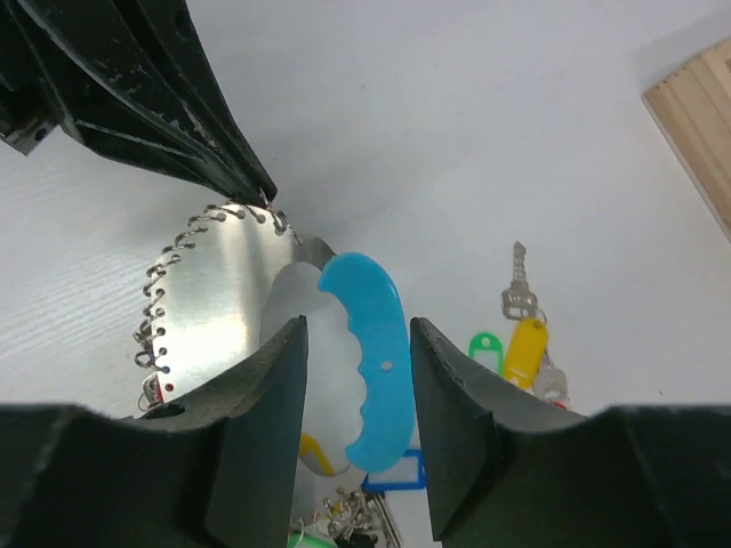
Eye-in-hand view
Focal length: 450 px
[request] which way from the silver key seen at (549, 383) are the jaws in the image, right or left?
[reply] Left.
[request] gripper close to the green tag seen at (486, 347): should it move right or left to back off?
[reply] Left.
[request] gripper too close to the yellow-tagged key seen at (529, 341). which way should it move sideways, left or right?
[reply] Left.
